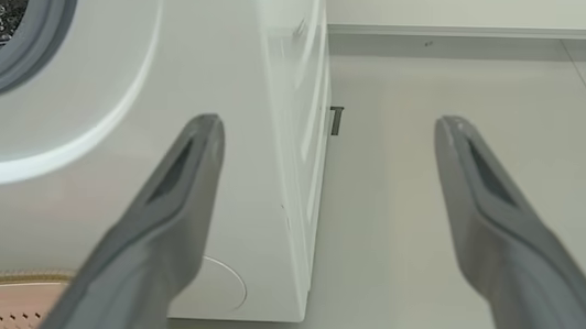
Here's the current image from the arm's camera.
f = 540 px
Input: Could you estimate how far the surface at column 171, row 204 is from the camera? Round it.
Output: About 3 inches.
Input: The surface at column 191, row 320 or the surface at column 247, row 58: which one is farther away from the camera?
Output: The surface at column 191, row 320 is more distant.
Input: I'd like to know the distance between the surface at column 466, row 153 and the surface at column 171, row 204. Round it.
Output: It comes to 2 inches.
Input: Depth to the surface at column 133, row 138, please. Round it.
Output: Its depth is about 17 inches.
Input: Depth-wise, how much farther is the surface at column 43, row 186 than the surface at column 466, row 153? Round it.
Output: About 15 inches further away.
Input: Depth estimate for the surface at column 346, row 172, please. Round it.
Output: The surface at column 346, row 172 sits about 31 inches away.
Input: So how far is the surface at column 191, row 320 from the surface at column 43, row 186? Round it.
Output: Close to 9 inches.
